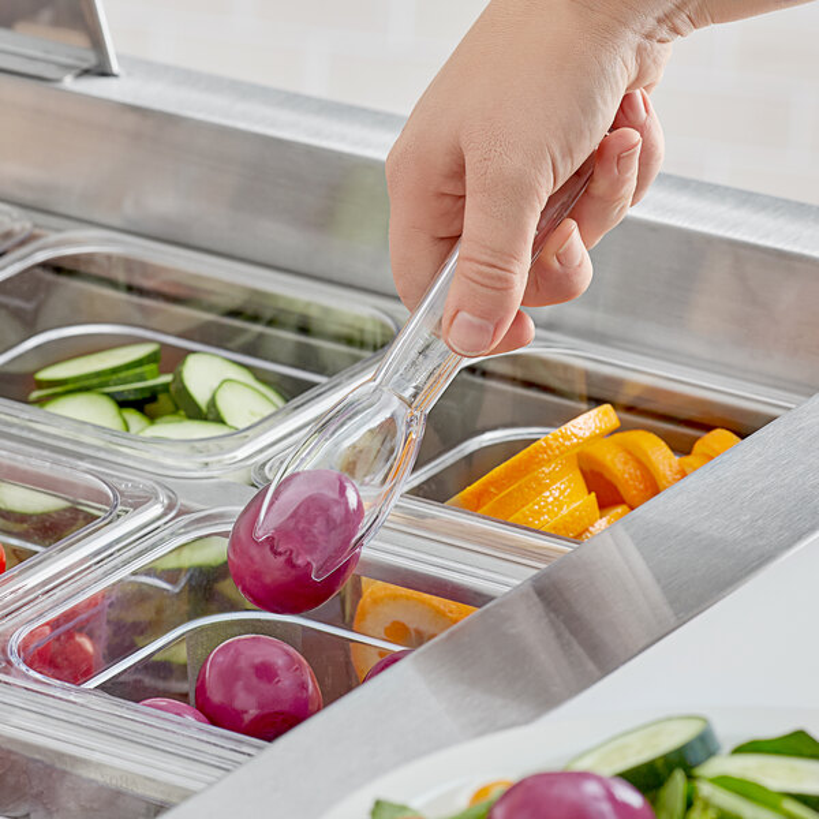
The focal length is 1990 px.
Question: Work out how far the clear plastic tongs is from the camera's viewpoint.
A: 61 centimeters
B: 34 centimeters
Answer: A

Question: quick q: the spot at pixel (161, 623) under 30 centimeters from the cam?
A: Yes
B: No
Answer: B

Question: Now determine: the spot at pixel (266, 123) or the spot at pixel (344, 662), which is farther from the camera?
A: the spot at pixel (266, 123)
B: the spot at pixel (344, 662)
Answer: A

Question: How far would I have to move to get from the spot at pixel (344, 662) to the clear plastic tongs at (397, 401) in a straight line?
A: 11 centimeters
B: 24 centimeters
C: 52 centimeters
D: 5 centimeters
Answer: A

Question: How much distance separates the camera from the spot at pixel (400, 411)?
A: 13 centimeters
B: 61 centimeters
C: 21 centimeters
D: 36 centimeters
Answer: B

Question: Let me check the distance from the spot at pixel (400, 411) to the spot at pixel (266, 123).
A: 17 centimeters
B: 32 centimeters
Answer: B

